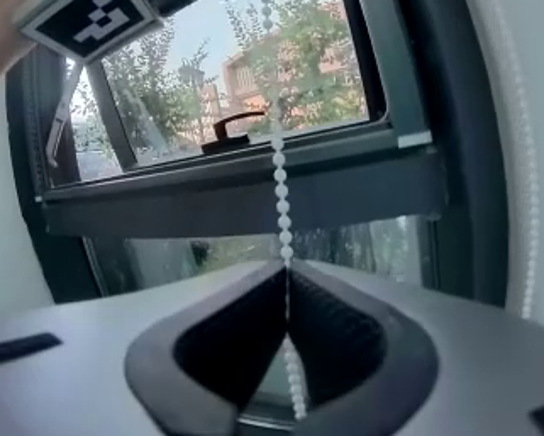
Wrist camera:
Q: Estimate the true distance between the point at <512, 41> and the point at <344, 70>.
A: 323 millimeters
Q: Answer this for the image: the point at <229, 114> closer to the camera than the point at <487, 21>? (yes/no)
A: no
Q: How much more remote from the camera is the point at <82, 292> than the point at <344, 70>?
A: 189 millimeters
